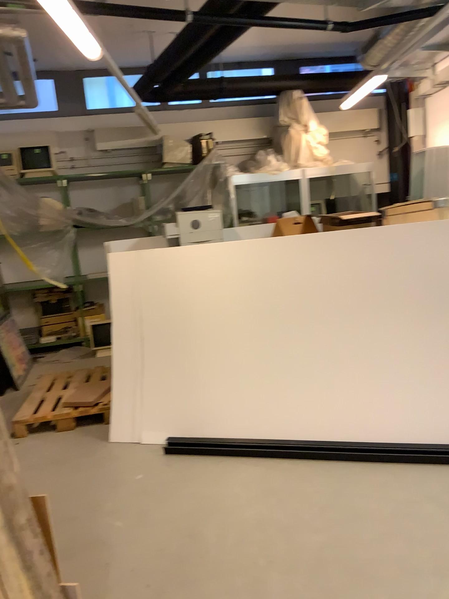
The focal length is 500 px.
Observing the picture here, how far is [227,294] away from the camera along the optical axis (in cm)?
346

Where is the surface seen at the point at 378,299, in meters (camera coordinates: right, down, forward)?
(0.98, 0.04, 3.13)

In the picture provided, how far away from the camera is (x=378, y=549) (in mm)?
2221

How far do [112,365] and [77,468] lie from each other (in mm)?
751

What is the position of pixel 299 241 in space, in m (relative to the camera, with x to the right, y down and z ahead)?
(0.50, -0.34, 3.29)

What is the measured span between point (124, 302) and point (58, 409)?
42.0 inches

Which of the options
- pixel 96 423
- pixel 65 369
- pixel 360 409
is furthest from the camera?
pixel 65 369

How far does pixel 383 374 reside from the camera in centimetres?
314

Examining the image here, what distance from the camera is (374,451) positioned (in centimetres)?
303

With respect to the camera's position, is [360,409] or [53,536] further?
[360,409]

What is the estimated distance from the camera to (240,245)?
3420 millimetres

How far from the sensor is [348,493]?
266 centimetres

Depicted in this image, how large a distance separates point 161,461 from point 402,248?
2.04 m

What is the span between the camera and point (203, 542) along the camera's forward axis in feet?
7.82

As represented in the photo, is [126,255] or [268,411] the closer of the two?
[268,411]

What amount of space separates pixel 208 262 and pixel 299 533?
182 cm

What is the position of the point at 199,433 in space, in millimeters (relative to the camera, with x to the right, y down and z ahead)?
(-173, 978, 3475)

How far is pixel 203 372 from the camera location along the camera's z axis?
350 centimetres

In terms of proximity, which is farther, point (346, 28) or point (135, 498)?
point (346, 28)

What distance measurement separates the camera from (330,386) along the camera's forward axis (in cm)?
324

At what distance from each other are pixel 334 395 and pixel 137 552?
153cm

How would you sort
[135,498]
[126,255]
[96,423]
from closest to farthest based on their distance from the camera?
[135,498]
[126,255]
[96,423]

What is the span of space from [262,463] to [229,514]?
55 centimetres
